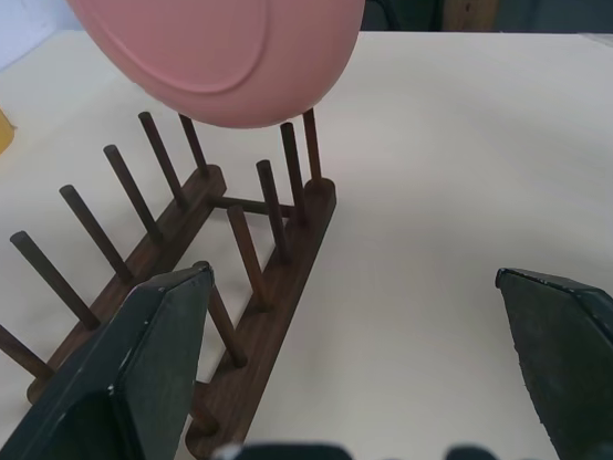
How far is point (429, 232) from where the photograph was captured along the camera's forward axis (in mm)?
294

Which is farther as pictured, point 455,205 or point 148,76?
point 455,205

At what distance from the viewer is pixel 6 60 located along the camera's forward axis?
1.917 ft

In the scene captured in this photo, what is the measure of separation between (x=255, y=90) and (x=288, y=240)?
0.11m

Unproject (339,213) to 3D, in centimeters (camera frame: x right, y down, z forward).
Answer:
(2.4, -1.2, 31.8)

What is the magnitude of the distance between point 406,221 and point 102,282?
0.21 m

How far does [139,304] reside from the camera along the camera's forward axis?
0.243ft

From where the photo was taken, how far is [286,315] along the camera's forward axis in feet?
0.81

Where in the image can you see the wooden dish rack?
(268, 264)

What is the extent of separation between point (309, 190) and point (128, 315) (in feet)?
0.82

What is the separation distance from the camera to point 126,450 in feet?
0.21

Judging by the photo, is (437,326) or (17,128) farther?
(17,128)

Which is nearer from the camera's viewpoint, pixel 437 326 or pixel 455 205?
pixel 437 326

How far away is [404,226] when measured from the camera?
11.86 inches

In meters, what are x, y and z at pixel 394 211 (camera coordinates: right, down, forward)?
(0.063, -0.013, 0.312)

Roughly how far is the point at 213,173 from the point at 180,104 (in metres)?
0.12

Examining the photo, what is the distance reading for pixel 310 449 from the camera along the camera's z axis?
0.160 ft

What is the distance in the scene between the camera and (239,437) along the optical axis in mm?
204
